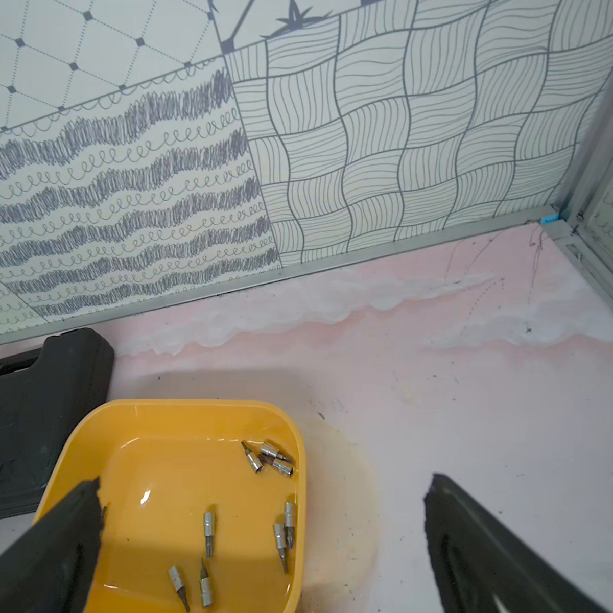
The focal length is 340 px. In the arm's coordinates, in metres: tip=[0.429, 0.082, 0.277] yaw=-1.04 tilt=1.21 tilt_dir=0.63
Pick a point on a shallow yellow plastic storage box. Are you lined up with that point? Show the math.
Shallow yellow plastic storage box: pixel (177, 408)
Where the gripper would land if lowered straight down: (339, 588)
Error right in the image ≈ -0.136 m
Error up in the image ≈ 0.128 m
Image right, in the arm's axes = (cos(yaw), sin(yaw)) = (cos(-1.04), sin(-1.04)) = (0.506, -0.862)
Image up, in the arm's axes = (-sin(yaw), cos(yaw)) = (0.862, 0.506)
Move = error right * image right + error up * image up = -0.136 * (0.506, -0.862) + 0.128 * (0.862, 0.506) = (0.042, 0.182) m
New position = tip + move = (0.429, 0.082) + (0.042, 0.182) = (0.471, 0.264) m
Distance to move = sqrt(0.042^2 + 0.182^2) = 0.187 m
Lined up (within 0.02 m)? 0.187 >= 0.02, so no
